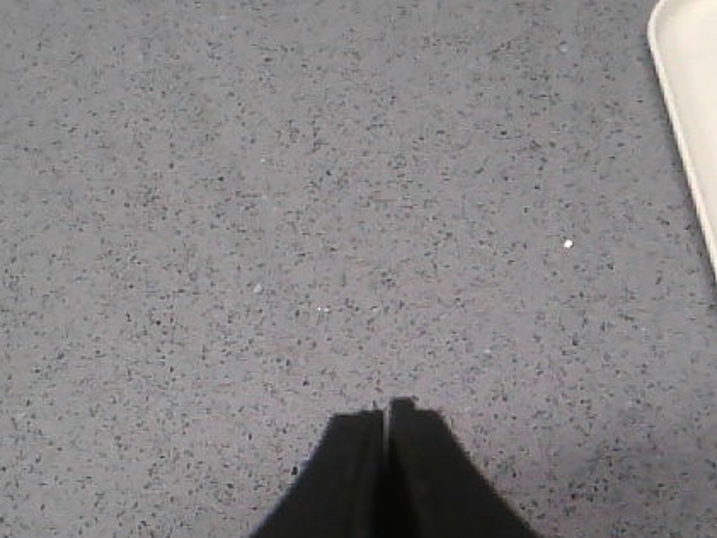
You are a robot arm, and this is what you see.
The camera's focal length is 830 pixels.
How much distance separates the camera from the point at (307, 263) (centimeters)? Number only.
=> 39.4
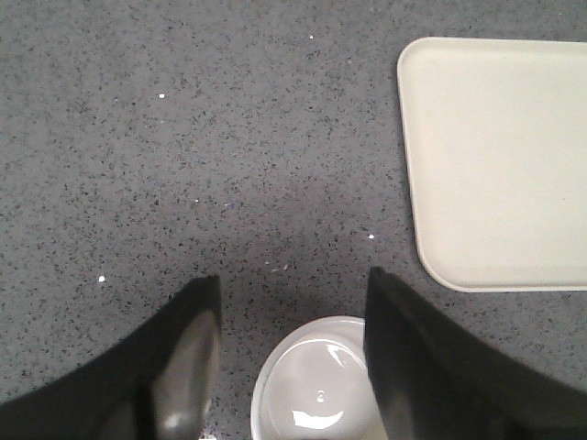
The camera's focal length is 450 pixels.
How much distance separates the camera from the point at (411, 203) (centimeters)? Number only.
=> 36.1
